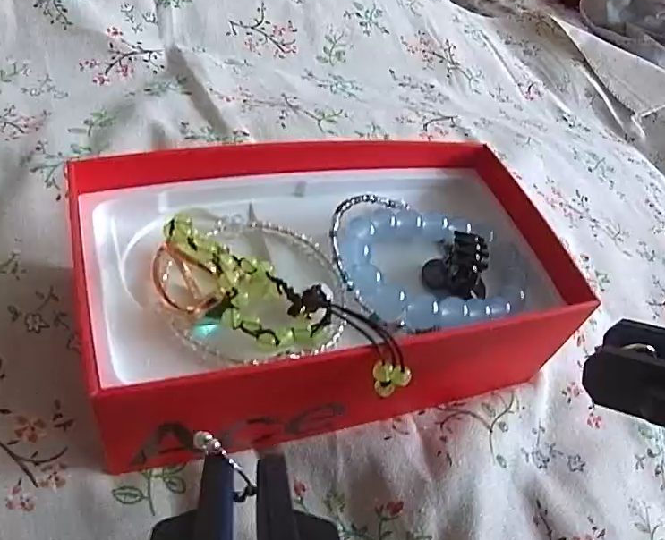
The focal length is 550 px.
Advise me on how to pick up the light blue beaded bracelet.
Grip it gently by a bead or two and lift it slowly so it doesn't snag on the items beside it.

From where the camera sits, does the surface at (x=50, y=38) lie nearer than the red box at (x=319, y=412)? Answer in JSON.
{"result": false}

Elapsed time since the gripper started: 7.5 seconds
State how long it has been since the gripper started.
7.5 seconds

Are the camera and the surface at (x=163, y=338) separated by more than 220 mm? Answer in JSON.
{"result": false}

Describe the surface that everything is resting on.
It is a pale cloth with a floral print of small flowers, stems and leaves.

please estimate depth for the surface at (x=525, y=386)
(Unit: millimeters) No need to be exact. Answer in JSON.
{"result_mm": 226}

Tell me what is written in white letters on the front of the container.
The letters are dark, and they read "Ace".

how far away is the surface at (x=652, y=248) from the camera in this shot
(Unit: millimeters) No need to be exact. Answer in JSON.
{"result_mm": 358}

